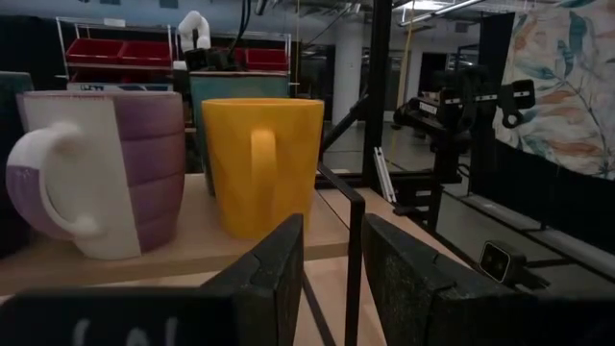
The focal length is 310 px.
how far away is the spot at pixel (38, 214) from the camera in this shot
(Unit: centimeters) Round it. 15 cm.
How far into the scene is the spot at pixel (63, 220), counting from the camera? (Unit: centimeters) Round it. 16 cm.
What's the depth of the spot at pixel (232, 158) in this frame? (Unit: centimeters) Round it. 21 cm.
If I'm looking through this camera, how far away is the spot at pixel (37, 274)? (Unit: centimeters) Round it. 19 cm.
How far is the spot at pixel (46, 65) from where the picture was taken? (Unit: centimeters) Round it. 375 cm.
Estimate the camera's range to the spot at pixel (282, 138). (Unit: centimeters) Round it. 20 cm.
